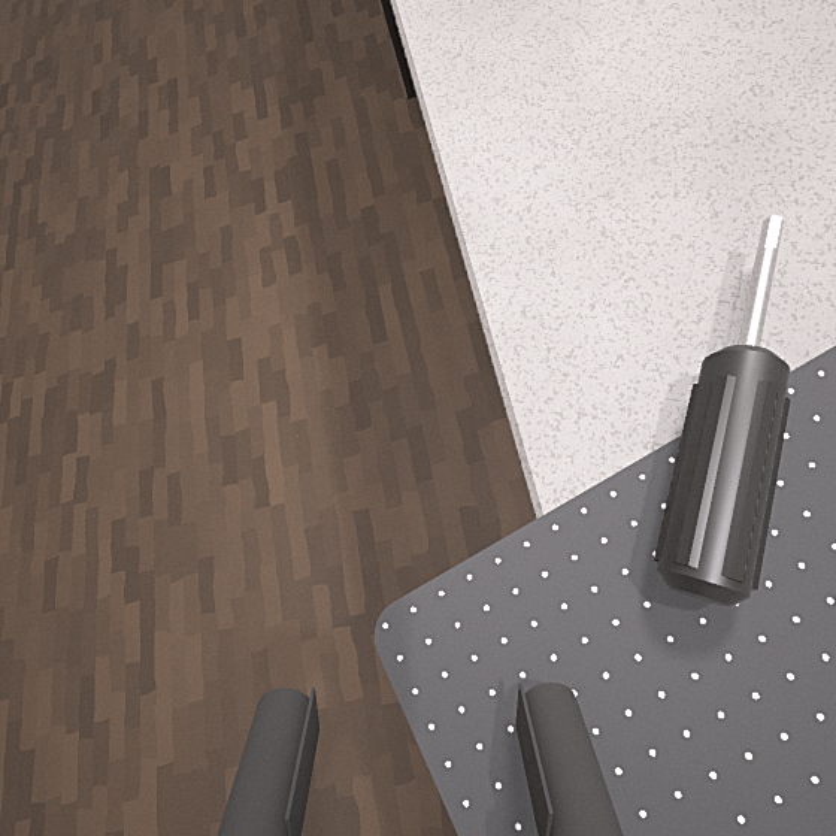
Q1. Am I to the right of point (678,17), meaning I should slide left?
A1. no

Q2. up or down, end-effector frame, gripper line to the screwdriver, how far
(in centimeters) Tell me briefly.
A2. Target offset 5.4 cm up.

Q3. Aligning with point (783,509). Lateral correction? Vertical correction? (in centimeters) Answer in a sentence.
A3. Jog 8.8 cm right and 3.7 cm up.

Q4. Work out how much the end effector should move sideways and vertically to point at point (527,245). (in centimeters) Tell me briefly.
A4. 3.7 cm right and 9.3 cm up.

Q5. Looking at this wrist-camera photo, should the end effector go up or down to be pointed right at point (678,17)? Tell me briefly.
A5. Up, as the camera sees it.

Q6. How deep is the screwdriver relative to the fingertips, in the gripper's pointing direction? (in centimeters) Tell me briefly.
A6. Approx. 1.7 cm.

